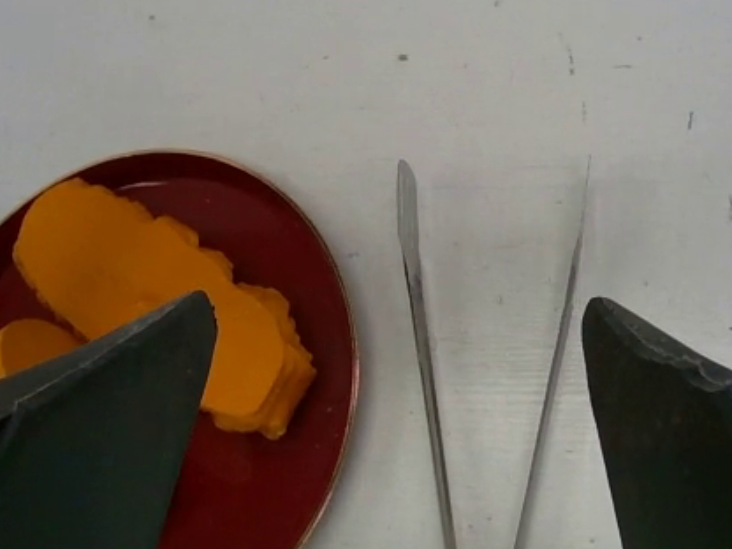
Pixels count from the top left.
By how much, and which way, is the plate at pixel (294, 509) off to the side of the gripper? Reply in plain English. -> The left/right gap between the gripper fingers and the plate at pixel (294, 509) measures 2.6 inches left.
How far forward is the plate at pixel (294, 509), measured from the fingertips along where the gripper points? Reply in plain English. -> Looking down the gripper's axis, the fingertips are behind the plate at pixel (294, 509) by 1.7 inches.
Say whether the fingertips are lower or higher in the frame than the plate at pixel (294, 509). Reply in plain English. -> The fingertips are higher in the frame.
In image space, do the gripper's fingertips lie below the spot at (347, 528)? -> No.
